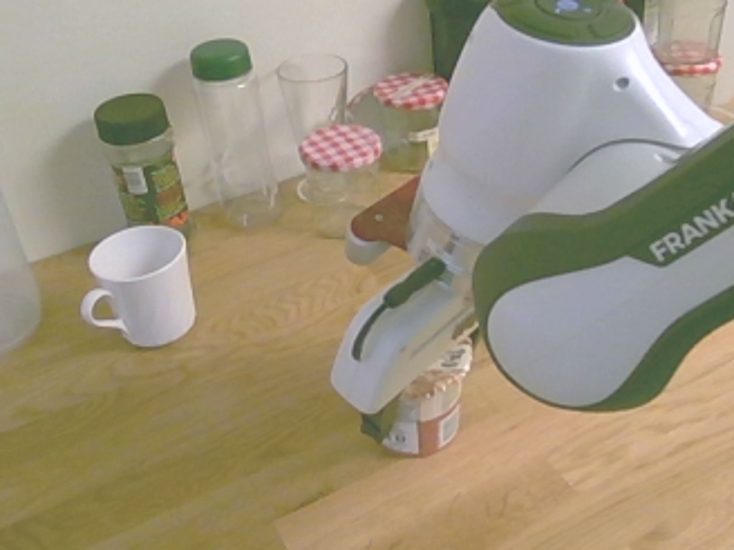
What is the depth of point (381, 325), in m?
0.498
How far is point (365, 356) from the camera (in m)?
0.513
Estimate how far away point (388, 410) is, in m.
0.602
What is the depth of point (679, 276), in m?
0.338
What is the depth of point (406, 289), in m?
0.500
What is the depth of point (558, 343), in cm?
37.1
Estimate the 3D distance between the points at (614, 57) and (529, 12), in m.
0.046
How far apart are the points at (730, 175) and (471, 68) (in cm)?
16.7
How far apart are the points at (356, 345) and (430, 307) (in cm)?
4.9
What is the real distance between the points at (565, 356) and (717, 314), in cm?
6.5
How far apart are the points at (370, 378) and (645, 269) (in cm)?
22.0
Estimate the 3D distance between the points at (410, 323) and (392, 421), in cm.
14.1
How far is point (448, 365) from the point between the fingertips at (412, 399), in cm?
4.1
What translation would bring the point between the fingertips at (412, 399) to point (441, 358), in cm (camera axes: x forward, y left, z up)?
1.9, -2.3, 2.9
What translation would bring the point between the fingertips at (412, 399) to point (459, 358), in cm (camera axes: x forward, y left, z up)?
0.4, -3.6, 3.1
